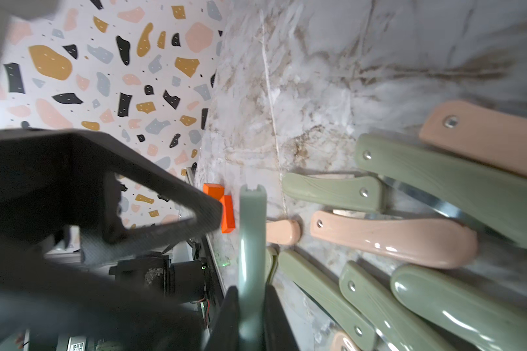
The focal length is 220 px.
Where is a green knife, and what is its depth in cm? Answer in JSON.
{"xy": [414, 342], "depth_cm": 10.7}
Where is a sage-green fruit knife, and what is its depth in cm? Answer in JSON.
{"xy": [320, 288], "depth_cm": 16.6}
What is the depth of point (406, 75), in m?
0.133
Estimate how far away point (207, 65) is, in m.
0.524
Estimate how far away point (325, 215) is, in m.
0.168
